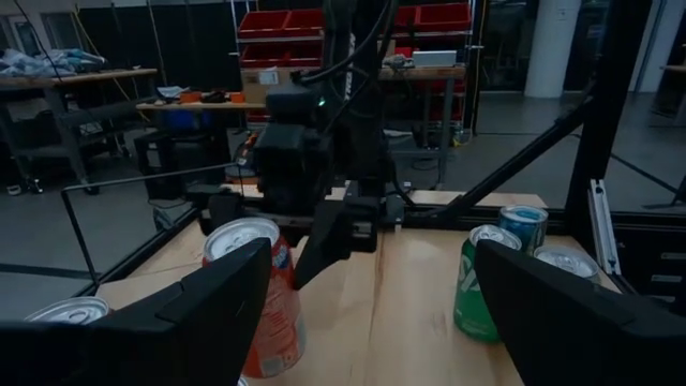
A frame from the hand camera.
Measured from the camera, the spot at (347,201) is 0.3 m away.
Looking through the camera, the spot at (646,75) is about 4.7 m away.
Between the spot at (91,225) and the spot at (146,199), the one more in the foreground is the spot at (91,225).
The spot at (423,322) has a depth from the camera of 0.4 m.
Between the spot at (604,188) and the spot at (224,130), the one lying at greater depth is the spot at (224,130).
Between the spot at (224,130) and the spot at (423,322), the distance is 3.1 m.
